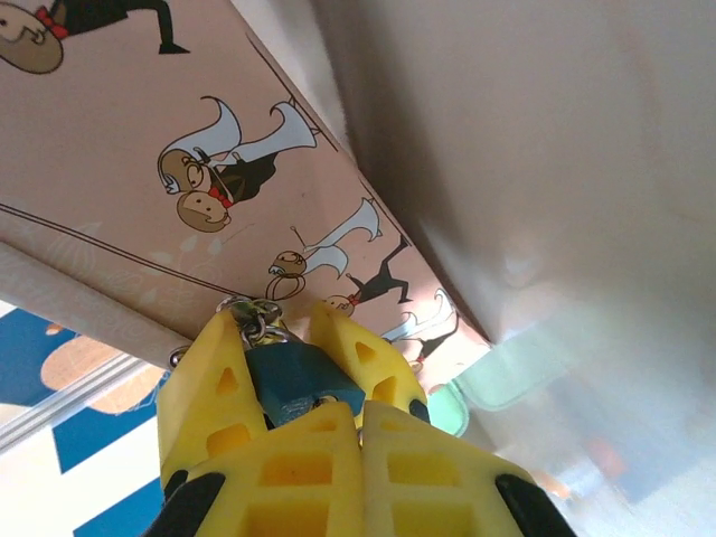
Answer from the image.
[request] Could you estimate how far the surface at (73,120) is from the camera, in m? Round it.
[reply] roughly 0.09 meters
[request] Camera distance of the surface at (600,497), in m? Round it.
[reply] roughly 0.19 meters
[request] How much distance separates the camera from the surface at (392,126), in m? Round it.
[reply] roughly 0.15 meters
